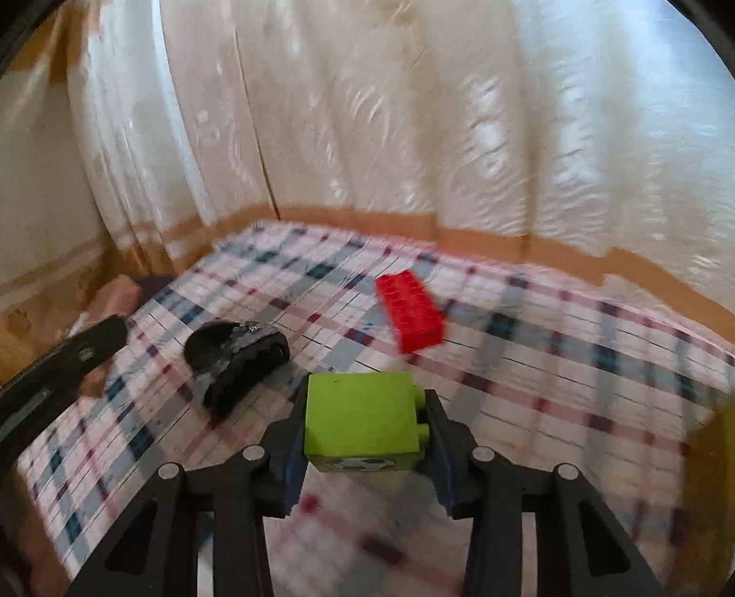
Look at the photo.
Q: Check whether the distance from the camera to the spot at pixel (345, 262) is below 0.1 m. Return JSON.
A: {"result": false}
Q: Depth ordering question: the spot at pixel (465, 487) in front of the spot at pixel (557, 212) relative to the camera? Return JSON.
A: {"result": true}
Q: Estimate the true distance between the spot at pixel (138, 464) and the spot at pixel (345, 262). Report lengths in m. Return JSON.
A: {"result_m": 0.248}
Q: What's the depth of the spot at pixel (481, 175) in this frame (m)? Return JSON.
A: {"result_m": 0.215}
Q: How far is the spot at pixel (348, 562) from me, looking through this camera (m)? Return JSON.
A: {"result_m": 0.089}
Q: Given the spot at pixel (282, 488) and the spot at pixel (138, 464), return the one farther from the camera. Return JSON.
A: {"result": "spot at pixel (138, 464)"}
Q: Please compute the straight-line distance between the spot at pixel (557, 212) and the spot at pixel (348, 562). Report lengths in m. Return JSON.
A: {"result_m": 0.263}
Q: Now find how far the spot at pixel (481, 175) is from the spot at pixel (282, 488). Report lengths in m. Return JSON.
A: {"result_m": 0.243}
